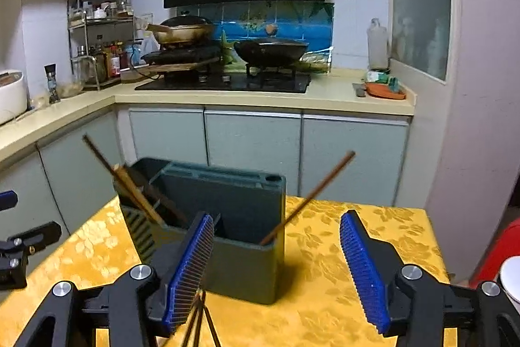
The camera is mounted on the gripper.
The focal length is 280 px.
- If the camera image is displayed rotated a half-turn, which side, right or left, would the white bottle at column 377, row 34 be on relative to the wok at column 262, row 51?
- left
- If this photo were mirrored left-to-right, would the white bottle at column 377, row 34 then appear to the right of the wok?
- no
